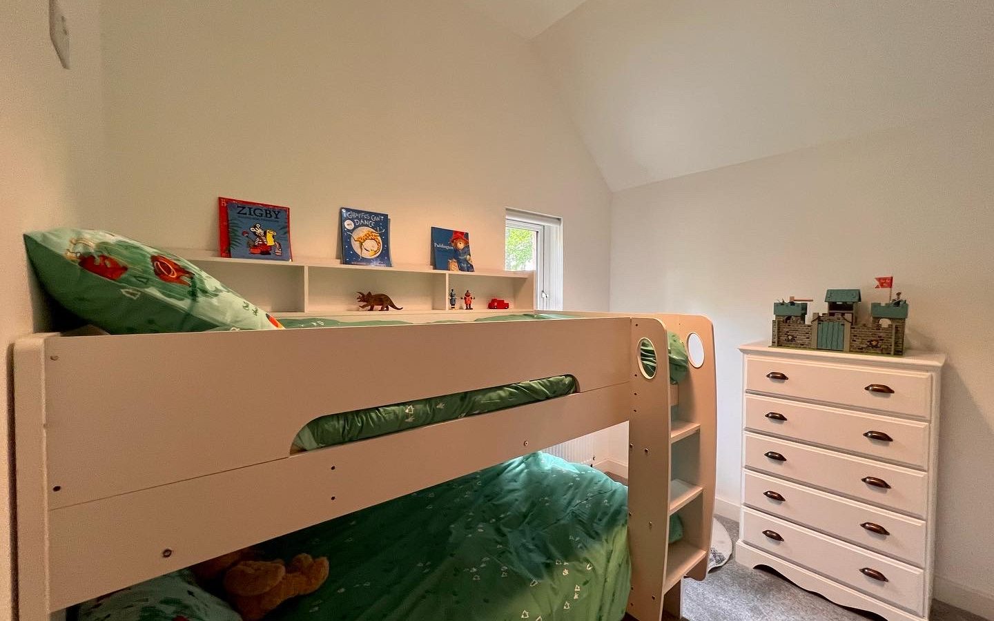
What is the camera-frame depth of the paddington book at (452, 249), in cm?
227.1
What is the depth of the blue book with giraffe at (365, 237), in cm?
195.4
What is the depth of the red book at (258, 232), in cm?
164.9
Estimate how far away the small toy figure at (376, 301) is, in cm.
196.7
